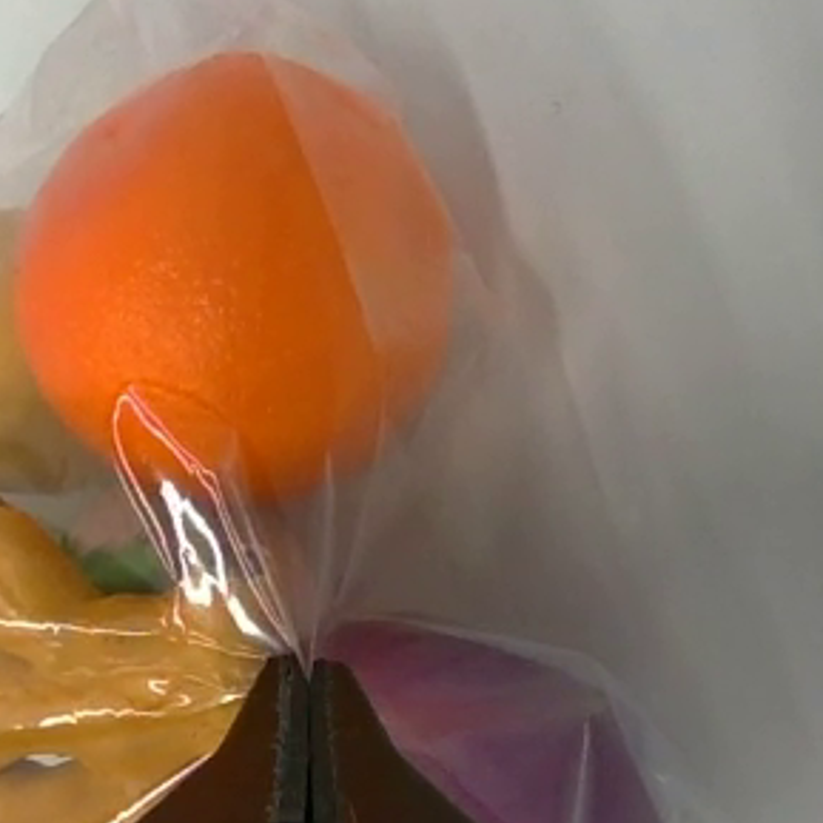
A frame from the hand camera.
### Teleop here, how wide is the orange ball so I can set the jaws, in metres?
0.069 metres

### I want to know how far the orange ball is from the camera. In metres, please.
0.161 metres

